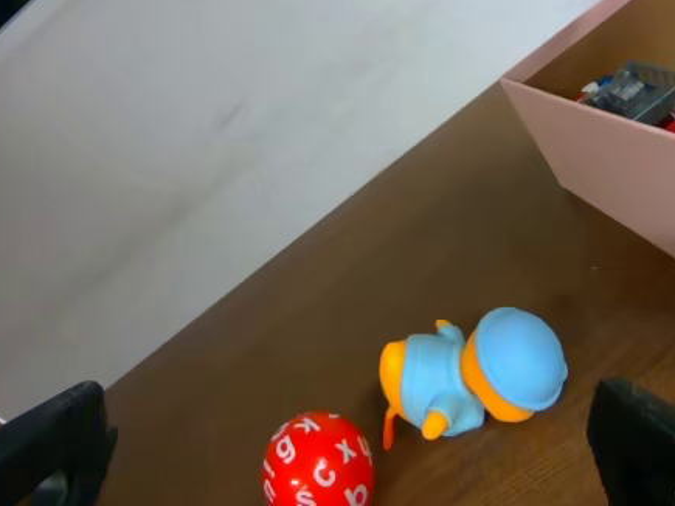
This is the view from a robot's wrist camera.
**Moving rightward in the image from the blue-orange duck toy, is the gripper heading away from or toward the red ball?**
away from

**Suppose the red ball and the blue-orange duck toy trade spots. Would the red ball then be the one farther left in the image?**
no

